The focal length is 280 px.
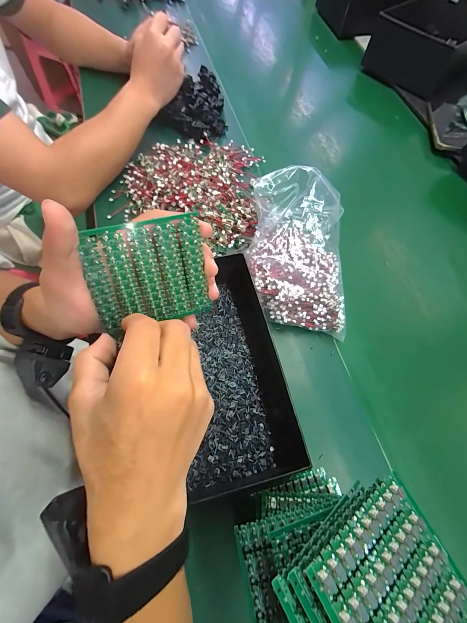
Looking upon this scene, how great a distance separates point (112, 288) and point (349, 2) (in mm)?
981

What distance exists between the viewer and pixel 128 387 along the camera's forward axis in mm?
138

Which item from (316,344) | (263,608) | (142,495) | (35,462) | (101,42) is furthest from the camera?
(101,42)

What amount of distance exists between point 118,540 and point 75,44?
0.86 meters

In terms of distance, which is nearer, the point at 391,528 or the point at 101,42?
the point at 391,528

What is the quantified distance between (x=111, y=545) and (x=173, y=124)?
62.2 cm

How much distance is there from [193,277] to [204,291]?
15 mm

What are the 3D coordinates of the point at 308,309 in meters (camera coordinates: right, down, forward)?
(0.098, -0.001, 0.362)

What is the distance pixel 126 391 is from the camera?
0.452 ft

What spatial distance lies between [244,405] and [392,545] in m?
0.17

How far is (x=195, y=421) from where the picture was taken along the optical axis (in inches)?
6.45

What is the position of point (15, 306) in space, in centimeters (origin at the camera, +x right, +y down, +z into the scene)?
(-19.7, -0.4, 25.1)

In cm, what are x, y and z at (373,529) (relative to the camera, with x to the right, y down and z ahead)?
(7.5, 11.7, 14.5)

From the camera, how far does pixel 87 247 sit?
0.613 feet

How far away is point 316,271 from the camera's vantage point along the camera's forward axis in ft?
1.19

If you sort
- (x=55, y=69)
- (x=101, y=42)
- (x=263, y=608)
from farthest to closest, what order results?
1. (x=55, y=69)
2. (x=101, y=42)
3. (x=263, y=608)

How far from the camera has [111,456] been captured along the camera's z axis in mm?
142

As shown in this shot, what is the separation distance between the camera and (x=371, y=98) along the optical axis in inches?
26.24

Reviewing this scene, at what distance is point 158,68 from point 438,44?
569 mm

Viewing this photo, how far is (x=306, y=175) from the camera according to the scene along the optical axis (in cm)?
39.8

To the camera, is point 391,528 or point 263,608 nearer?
point 391,528

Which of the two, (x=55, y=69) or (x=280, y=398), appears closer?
(x=280, y=398)

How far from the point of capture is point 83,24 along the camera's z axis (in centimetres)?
59.5
